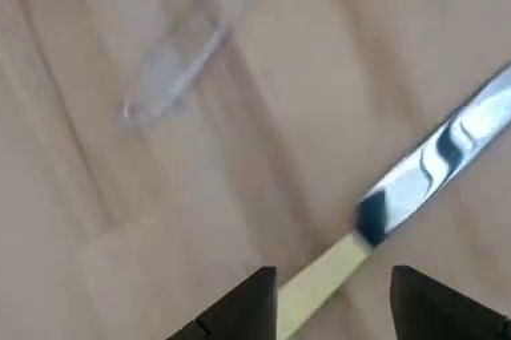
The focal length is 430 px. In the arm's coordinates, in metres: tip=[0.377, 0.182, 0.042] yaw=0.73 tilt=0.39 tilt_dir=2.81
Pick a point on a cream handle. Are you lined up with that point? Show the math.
Cream handle: pixel (310, 287)
Going straight down, the gripper lands at: (344, 261)
Error right in the image ≈ -0.011 m
Error up in the image ≈ -0.009 m
Image right, in the arm's axes = (cos(yaw), sin(yaw)) = (cos(0.73), sin(0.73)) = (0.745, 0.667)
Image up, in the arm's axes = (-sin(yaw), cos(yaw)) = (-0.667, 0.745)
Move = error right * image right + error up * image up = -0.011 * (0.745, 0.667) + (-0.009) * (-0.667, 0.745) = (-0.002, -0.014) m
Target = tip + move = (0.377, 0.182) + (-0.002, -0.014) = (0.375, 0.168) m
Length of the move = sqrt((-0.002)^2 + (-0.014)^2) = 0.014 m
Lined up (within 0.02 m)? 0.014 < 0.02, so yes
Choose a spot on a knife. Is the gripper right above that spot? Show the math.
Knife: pixel (443, 153)
Going straight down, the gripper lands at: (344, 261)
Error right in the image ≈ 0.032 m
Error up in the image ≈ 0.036 m
Image right, in the arm's axes = (cos(yaw), sin(yaw)) = (cos(0.73), sin(0.73)) = (0.745, 0.667)
Image up, in the arm's axes = (-sin(yaw), cos(yaw)) = (-0.667, 0.745)
Move = error right * image right + error up * image up = 0.032 * (0.745, 0.667) + 0.036 * (-0.667, 0.745) = (0.000, 0.048) m
Target = tip + move = (0.377, 0.182) + (0.000, 0.048) = (0.377, 0.230) m
Length of the move = sqrt(0.000^2 + 0.048^2) = 0.048 m
Lined up (within 0.02 m)? 0.048 >= 0.02, so no
